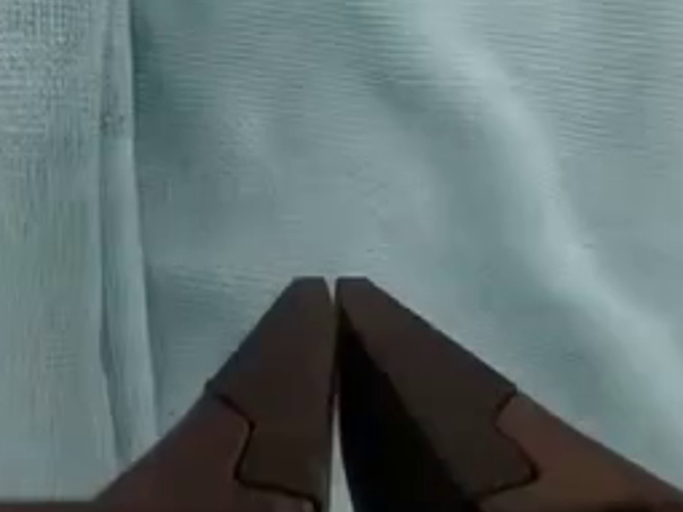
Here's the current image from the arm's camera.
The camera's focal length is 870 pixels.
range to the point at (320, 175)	14 centimeters
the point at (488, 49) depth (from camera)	15 centimeters
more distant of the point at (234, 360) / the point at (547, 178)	the point at (547, 178)
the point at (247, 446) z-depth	7 centimeters
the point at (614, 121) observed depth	15 centimeters
